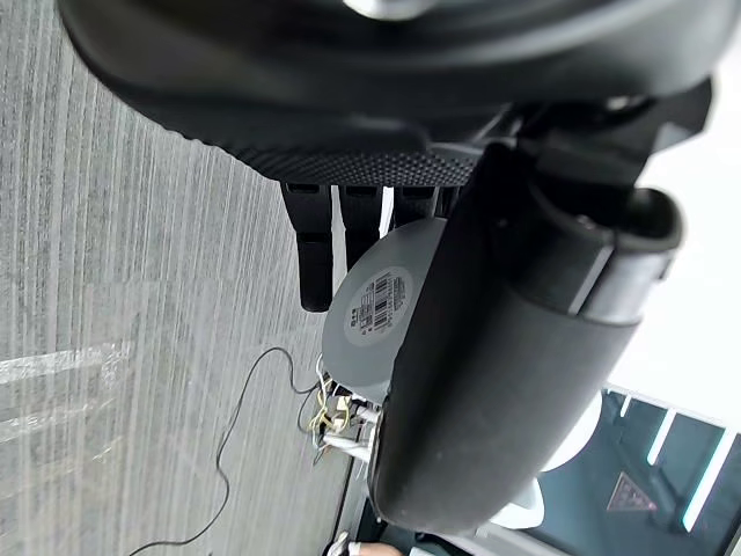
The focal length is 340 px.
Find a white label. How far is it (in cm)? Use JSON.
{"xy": [379, 306], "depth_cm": 11.2}
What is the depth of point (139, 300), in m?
0.757
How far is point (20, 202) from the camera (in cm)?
53.8
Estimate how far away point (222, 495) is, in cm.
118.4
